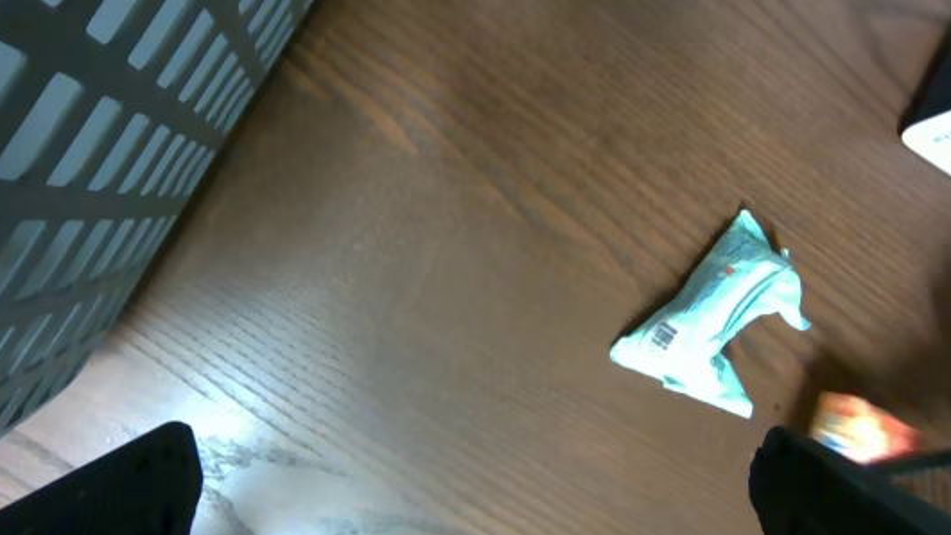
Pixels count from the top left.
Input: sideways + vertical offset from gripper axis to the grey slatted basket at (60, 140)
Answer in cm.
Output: 10.0cm to the left; 3.5cm up.
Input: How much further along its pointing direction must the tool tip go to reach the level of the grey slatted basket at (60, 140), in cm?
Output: About 6.8cm.
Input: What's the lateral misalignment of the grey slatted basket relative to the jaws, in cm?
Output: 10.0cm to the left.
